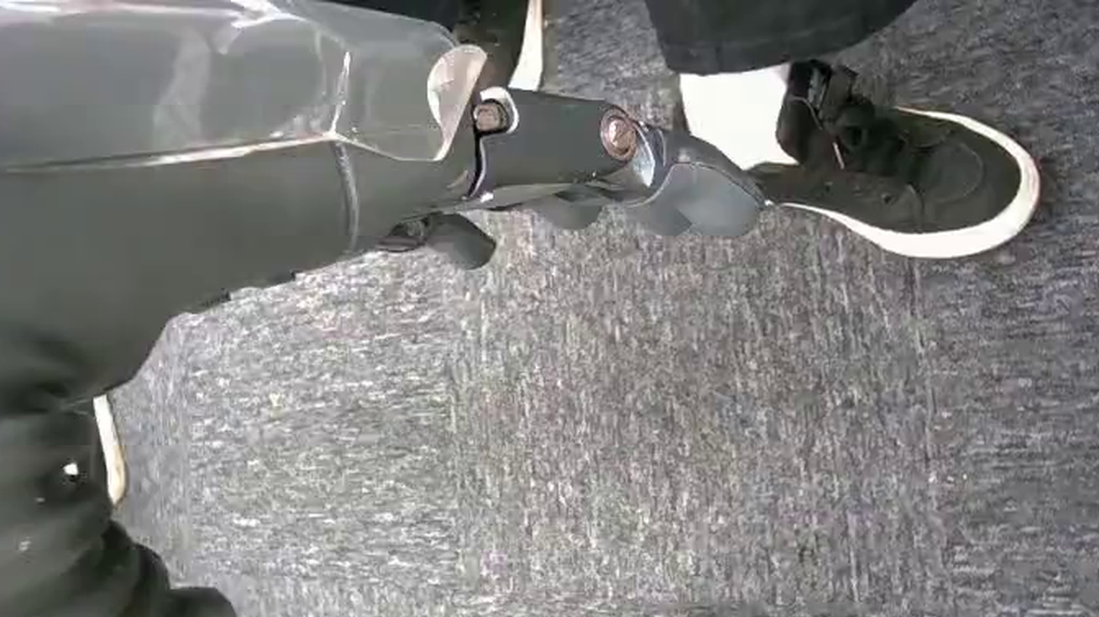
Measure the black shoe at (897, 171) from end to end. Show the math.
Physical size ≈ 18.6 cm
Opposite edges: (778, 124), (1026, 222)
Apparent size = √((1026 - 778)² + (222 - 124)²) = 267 px
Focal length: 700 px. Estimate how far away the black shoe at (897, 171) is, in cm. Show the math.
Depth = focal length × physical size / apparent size = 700 × 18.6 / 267 = 48.8 cm
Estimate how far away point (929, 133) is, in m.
0.495
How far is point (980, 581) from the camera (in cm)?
53.1
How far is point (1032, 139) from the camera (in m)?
0.516
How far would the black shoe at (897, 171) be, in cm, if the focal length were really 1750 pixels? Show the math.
Depth = focal length × physical size / apparent size = 1750 × 18.6 / 267 = 121.9 cm
